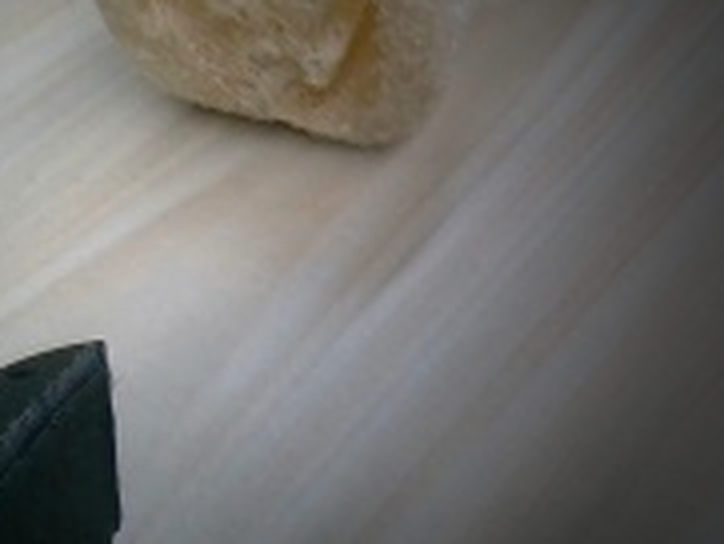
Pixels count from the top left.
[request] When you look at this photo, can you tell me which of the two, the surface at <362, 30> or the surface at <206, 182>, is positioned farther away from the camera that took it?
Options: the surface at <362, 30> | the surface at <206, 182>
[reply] the surface at <206, 182>
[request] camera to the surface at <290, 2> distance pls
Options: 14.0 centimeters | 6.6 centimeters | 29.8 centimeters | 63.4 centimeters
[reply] 14.0 centimeters
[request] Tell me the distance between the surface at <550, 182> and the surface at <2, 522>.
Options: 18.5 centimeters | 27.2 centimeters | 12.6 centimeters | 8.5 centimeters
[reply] 12.6 centimeters
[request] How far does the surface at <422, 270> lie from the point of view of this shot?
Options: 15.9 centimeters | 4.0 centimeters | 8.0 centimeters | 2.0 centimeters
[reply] 15.9 centimeters
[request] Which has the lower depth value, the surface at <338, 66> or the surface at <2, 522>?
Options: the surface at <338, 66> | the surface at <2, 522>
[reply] the surface at <2, 522>
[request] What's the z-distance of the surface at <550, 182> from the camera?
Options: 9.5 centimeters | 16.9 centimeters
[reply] 16.9 centimeters
